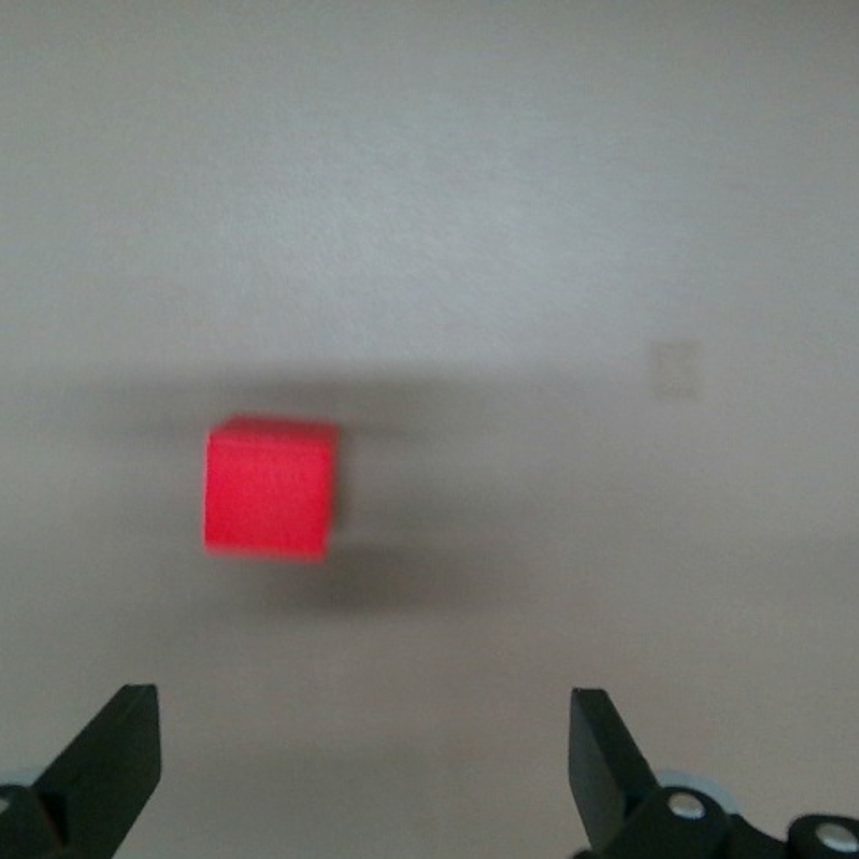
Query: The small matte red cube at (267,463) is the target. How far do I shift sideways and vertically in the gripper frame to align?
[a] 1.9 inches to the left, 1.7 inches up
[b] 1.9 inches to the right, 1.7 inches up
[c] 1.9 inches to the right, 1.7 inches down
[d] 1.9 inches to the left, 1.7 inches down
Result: a
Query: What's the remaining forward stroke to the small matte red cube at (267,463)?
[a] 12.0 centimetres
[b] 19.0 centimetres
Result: a
